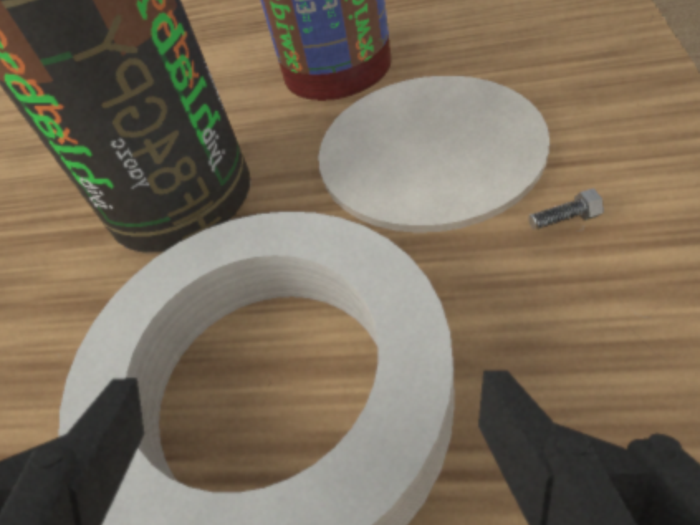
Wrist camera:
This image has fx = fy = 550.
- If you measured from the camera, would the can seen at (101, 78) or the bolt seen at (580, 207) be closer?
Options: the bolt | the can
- the can
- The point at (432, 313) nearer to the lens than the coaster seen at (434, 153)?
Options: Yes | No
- Yes
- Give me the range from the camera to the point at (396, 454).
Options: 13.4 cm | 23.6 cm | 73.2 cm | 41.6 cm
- 13.4 cm
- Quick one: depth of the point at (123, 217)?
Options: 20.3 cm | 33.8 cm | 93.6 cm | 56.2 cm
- 20.3 cm
